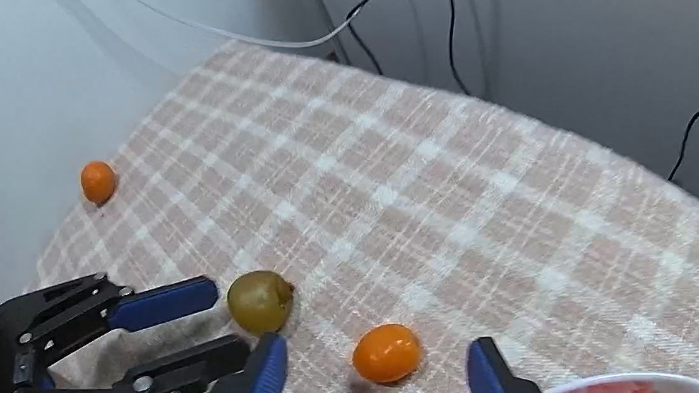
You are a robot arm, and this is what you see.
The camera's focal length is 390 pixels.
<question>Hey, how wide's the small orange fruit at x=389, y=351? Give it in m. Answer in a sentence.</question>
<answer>Side to side, the width of the small orange fruit at x=389, y=351 is about 0.029 meters.</answer>
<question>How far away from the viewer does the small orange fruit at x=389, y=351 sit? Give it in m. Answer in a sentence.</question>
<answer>The distance from the camera to the small orange fruit at x=389, y=351 is 0.151 meters.</answer>
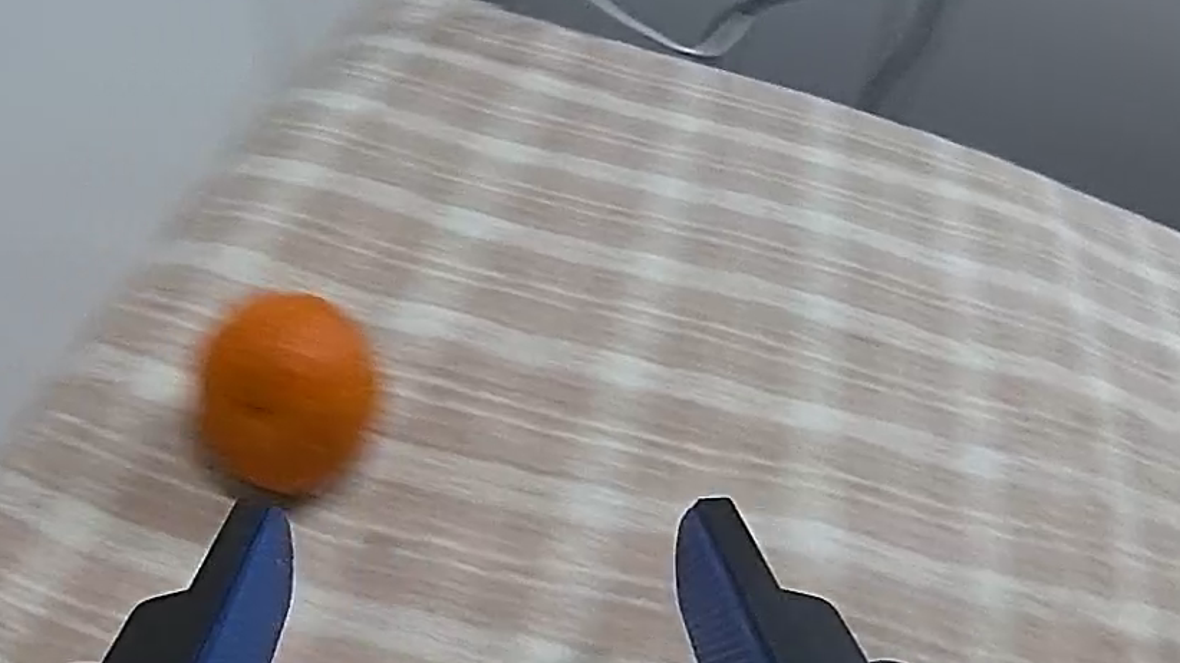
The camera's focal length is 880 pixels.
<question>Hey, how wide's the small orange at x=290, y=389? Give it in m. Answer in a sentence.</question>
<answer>Side to side, the width of the small orange at x=290, y=389 is about 0.033 meters.</answer>
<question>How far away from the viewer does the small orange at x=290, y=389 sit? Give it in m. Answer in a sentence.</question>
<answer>The distance from the camera to the small orange at x=290, y=389 is 0.153 meters.</answer>
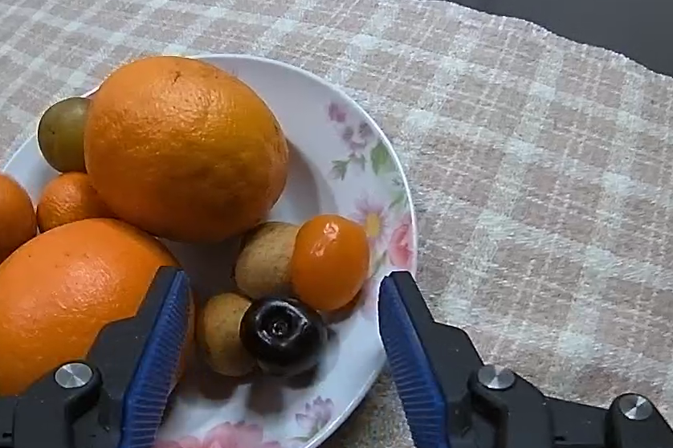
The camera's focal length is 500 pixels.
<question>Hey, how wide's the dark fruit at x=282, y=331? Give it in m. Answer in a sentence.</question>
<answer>Side to side, the width of the dark fruit at x=282, y=331 is about 0.023 meters.</answer>
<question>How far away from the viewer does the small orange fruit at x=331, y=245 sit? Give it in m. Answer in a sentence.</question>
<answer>The distance from the camera to the small orange fruit at x=331, y=245 is 0.140 meters.</answer>
